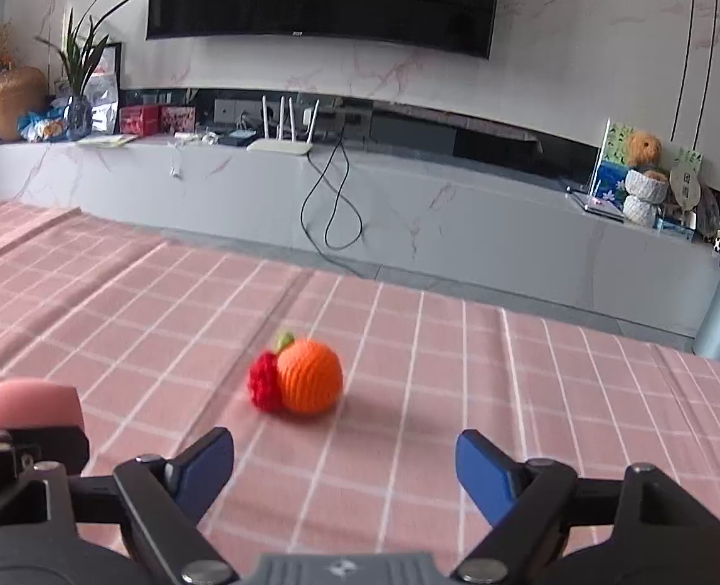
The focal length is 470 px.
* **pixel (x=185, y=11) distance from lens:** 138 centimeters
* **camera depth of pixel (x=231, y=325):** 34 centimeters
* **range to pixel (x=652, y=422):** 29 centimeters
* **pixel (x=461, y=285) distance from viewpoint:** 143 centimeters
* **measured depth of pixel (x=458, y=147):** 152 centimeters
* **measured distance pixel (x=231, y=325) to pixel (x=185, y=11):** 155 centimeters
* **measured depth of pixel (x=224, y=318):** 35 centimeters
